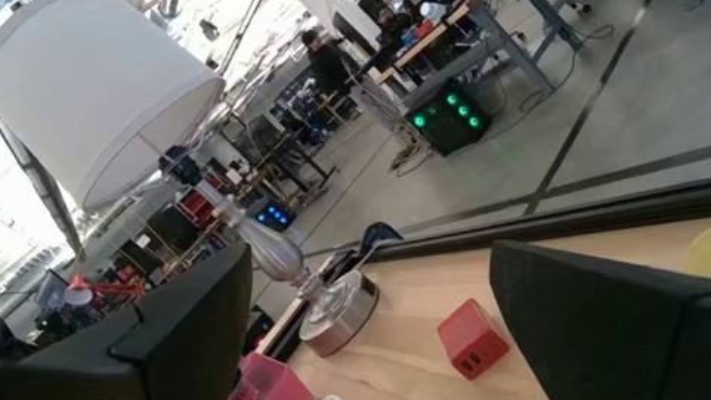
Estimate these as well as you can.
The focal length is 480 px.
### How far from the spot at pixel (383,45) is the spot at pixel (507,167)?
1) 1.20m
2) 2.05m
1)

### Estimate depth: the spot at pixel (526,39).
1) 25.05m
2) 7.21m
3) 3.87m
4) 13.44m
3)

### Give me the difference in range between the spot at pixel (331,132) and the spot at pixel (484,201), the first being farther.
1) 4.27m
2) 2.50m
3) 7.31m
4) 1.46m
2)

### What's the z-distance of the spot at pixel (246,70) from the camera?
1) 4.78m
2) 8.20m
1)

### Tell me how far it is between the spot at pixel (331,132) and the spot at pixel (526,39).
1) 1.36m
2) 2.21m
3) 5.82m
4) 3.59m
2)

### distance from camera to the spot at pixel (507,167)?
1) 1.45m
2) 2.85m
2)

